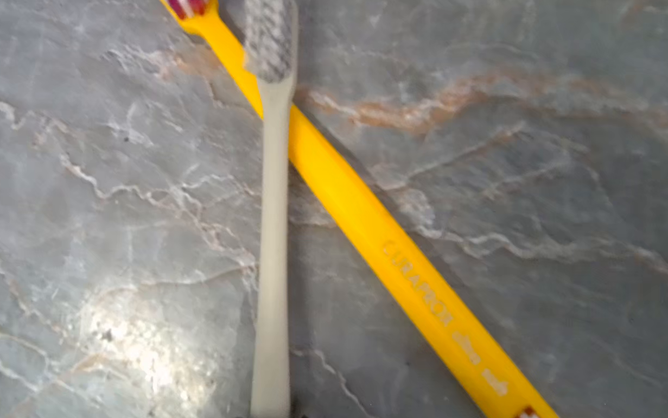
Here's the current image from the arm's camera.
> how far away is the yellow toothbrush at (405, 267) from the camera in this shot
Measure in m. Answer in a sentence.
The depth is 0.093 meters.
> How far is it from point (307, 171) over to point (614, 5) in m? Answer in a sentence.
I get 0.086 meters.
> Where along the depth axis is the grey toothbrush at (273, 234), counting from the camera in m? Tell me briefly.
About 0.094 meters.
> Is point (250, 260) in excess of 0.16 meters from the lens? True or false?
false
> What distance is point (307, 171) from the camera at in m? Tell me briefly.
Roughly 0.095 meters.
